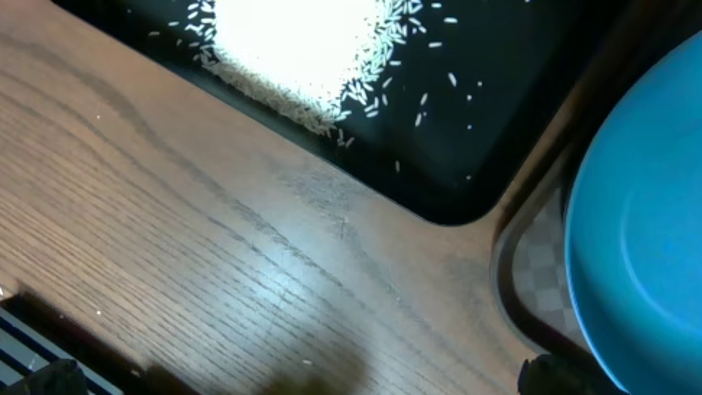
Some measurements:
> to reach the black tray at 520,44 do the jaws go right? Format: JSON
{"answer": true}
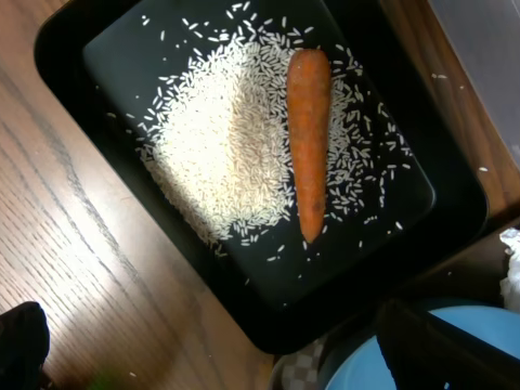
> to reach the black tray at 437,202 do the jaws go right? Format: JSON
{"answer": true}
